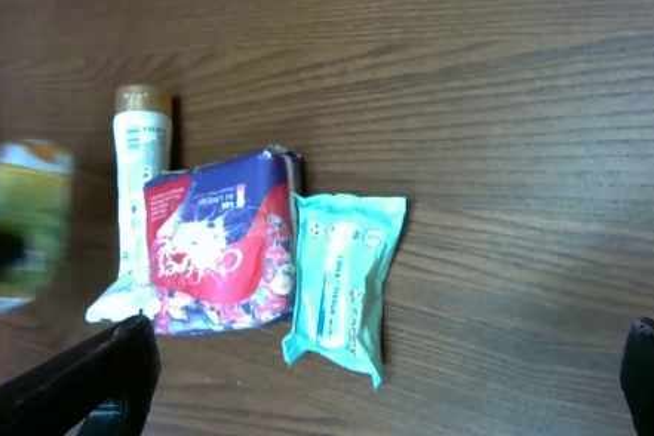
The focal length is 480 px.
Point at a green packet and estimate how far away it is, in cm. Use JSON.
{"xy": [350, 226], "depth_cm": 34.1}
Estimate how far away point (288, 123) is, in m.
0.401
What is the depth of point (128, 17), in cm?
49.8
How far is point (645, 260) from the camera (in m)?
0.285
